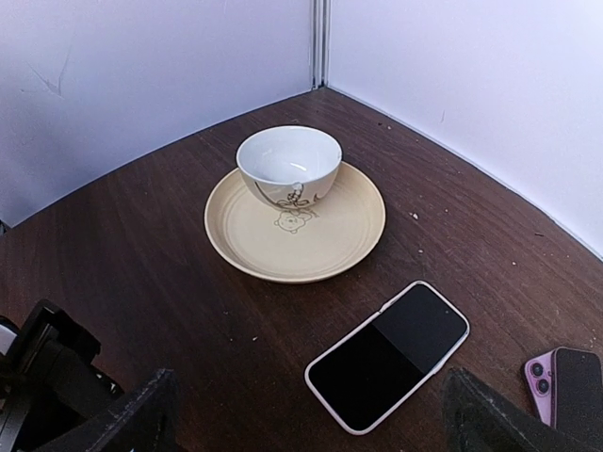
Depth comparison of the surface at <437, 55> and the beige plate at <358, 212>: the farther is the surface at <437, 55>.
The range from the camera to the purple phone at <539, 375> is 8.8in.
Relative to the camera, the surface at <405, 437> sits at a depth of 8.3in.
The image puts the pale-edged phone at <388, 354> at a depth of 9.9in.
The distance from the camera to the surface at <279, 354> is 10.4in.
The real-world distance between the pale-edged phone at <388, 354> and the purple phone at <539, 375> is approximately 6.2in.
Between the surface at <391, 355> and the surface at <28, 250>, the one lying at greater depth is the surface at <28, 250>.
